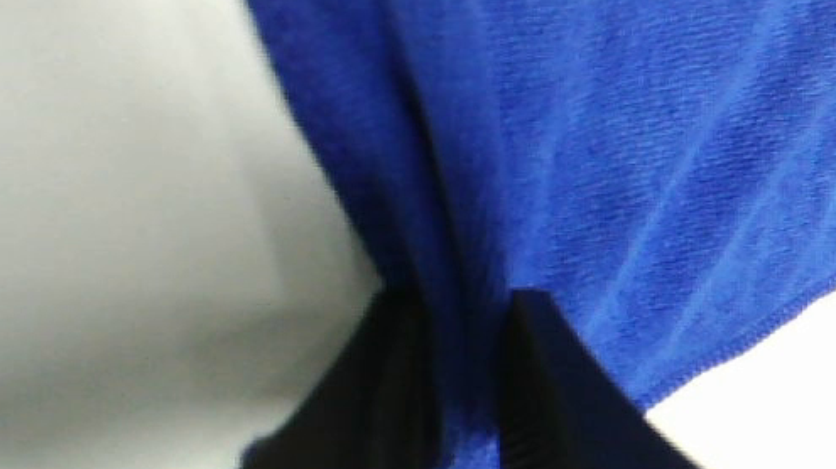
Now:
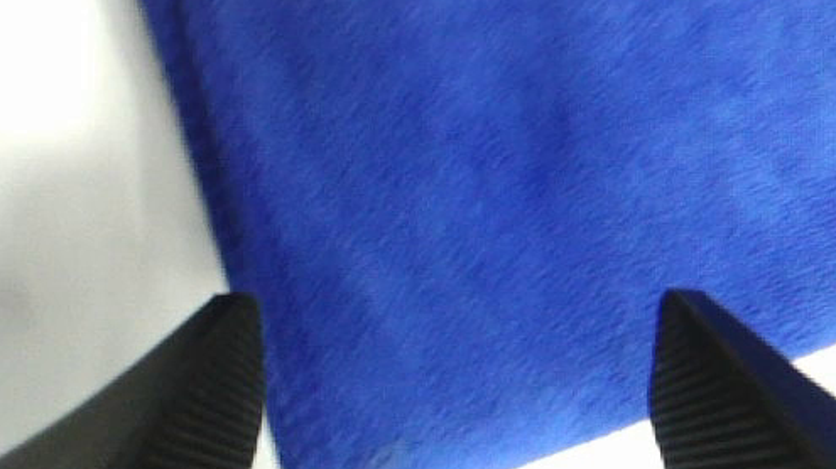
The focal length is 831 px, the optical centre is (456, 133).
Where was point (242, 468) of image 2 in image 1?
on the gripper
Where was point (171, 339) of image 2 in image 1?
on the gripper
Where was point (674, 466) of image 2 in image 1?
on the gripper
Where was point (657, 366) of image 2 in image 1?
on the gripper
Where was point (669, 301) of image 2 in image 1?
on the gripper
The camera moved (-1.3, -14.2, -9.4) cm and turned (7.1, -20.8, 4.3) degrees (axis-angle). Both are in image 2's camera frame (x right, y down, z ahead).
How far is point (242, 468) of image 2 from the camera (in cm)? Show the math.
In image 1: it moves with the camera, so can't triangulate
Depth ≈ 11.0 cm
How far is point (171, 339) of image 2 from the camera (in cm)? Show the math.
In image 1: it moves with the camera, so can't triangulate
Depth ≈ 10.0 cm
